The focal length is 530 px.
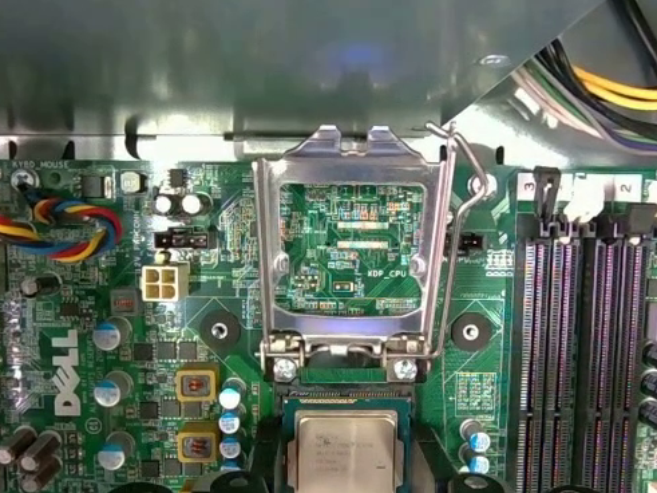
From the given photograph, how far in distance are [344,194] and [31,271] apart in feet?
0.310

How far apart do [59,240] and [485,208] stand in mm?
123

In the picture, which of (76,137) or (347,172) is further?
(76,137)

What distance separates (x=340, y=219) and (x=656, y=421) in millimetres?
110

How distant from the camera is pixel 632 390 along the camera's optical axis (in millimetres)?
154

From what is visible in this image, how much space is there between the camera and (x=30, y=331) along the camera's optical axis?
155 millimetres

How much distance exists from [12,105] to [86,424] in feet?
0.304

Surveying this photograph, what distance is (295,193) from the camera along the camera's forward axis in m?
0.155

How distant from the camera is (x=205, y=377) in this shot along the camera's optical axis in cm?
15.1

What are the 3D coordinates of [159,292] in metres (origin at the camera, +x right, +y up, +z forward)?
(-0.046, -0.013, 0.145)

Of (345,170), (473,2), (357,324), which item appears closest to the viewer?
(473,2)

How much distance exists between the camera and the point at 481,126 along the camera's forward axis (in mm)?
164

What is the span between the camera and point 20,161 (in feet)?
0.500

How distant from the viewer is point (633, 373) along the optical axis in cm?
15.4

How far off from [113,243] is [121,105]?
0.159 feet

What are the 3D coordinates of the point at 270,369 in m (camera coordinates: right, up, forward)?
(-0.017, -0.036, 0.156)

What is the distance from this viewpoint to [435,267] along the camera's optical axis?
0.453 feet

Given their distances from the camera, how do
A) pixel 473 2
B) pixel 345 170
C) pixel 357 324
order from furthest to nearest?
pixel 357 324 > pixel 345 170 > pixel 473 2

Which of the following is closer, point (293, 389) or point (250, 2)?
point (250, 2)

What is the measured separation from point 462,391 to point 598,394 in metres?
0.040

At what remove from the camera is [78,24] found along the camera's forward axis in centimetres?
7.2

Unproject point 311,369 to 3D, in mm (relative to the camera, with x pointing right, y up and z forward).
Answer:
(-5, -36, 156)
